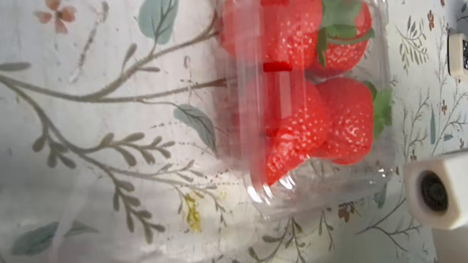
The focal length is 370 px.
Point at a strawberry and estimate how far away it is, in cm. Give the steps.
Location: (361, 110)
Opposite edges: (350, 164), (355, 80)
Size in pixels = √((355 − 350)² + (164 − 80)²) = 84 px
Physical size ≈ 3.6 cm
Distance = focal length × physical size / size in pixels = 370 × 3.6 / 84 = 15.9 cm
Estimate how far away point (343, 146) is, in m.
0.162
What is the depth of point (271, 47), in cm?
13.5
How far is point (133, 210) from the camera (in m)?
0.132
